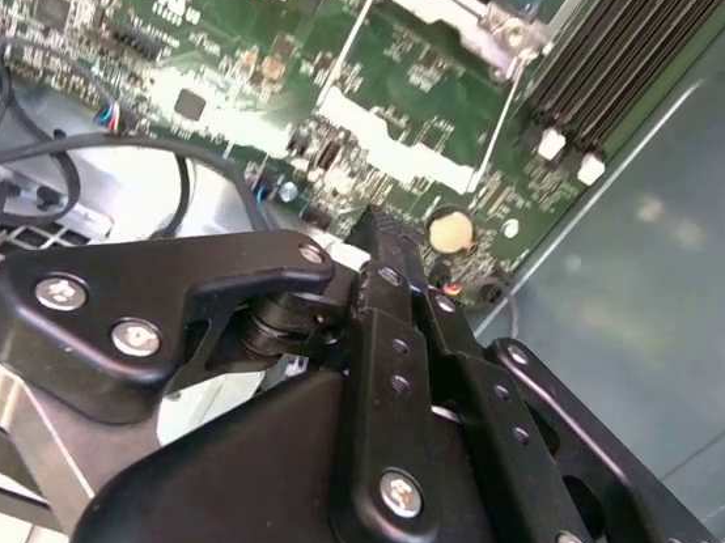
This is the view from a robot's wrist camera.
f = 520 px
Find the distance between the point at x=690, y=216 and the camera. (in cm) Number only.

17.4

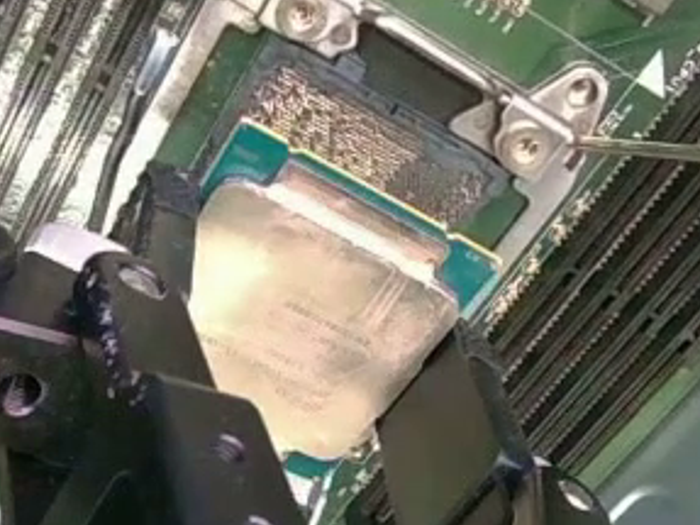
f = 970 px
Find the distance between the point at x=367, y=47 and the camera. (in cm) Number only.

17.3

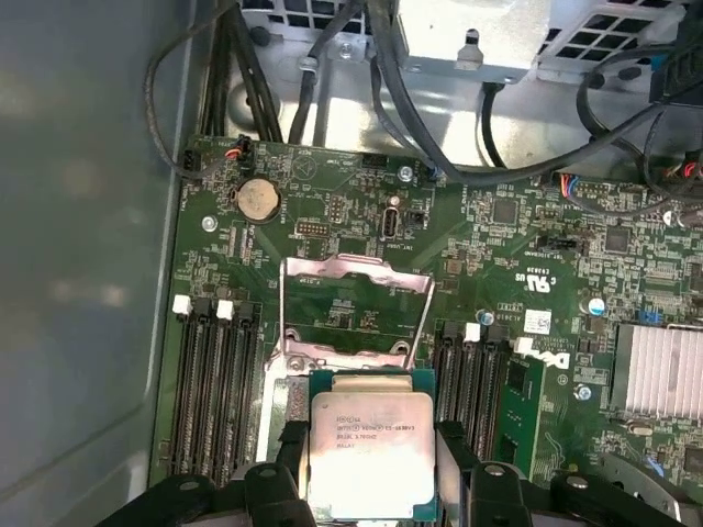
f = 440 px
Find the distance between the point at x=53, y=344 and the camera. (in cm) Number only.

13.8

